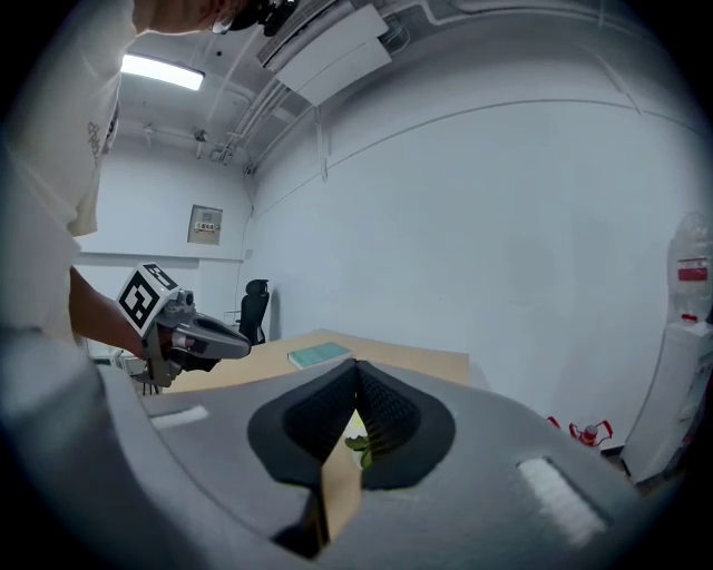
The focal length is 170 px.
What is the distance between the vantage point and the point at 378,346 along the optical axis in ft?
2.85

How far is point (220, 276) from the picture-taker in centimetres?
200.8

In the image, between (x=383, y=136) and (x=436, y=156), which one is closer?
(x=436, y=156)

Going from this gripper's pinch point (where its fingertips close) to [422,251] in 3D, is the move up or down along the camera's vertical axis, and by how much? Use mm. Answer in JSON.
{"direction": "up", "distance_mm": 211}

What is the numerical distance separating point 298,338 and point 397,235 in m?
0.87

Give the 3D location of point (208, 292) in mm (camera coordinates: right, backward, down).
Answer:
(-2049, -1891, 163)

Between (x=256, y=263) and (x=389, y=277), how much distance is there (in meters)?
1.94

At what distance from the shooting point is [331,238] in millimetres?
1264

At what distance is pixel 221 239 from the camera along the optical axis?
198.7 centimetres

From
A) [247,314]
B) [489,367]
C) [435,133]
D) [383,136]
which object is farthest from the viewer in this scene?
[247,314]

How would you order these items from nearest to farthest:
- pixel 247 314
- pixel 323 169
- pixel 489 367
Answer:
pixel 489 367
pixel 323 169
pixel 247 314

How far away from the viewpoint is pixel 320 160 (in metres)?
1.32

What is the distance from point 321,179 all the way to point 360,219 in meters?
0.64

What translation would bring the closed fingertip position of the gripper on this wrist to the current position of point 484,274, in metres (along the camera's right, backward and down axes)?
(0.602, -0.578, -0.081)

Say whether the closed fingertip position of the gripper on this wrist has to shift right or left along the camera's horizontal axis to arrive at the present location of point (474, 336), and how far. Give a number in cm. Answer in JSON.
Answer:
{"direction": "right", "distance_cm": 57.1}

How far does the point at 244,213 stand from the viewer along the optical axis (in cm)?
221.9

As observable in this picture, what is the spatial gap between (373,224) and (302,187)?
0.98 meters

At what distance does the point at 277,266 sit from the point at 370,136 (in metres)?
1.52

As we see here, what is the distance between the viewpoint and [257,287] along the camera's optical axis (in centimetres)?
156.3

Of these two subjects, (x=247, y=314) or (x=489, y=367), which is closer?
(x=489, y=367)

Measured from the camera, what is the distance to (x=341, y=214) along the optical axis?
120.6 centimetres

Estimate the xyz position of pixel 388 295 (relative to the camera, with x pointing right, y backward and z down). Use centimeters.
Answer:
(18.3, -98.5, 9.0)

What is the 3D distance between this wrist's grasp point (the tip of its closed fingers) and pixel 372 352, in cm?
75.2

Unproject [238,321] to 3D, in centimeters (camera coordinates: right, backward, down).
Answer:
(-146.6, -181.7, 50.6)

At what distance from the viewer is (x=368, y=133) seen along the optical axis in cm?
106.7

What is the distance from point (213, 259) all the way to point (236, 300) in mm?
673

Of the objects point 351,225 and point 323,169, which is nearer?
point 351,225
